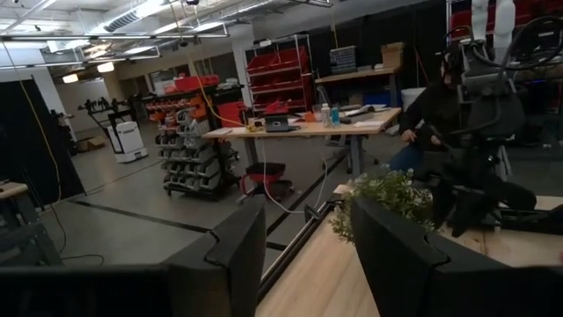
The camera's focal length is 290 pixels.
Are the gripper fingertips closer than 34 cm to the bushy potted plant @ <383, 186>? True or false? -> False
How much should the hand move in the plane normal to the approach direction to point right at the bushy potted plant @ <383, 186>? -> 17.2 cm right, 16.5 cm down
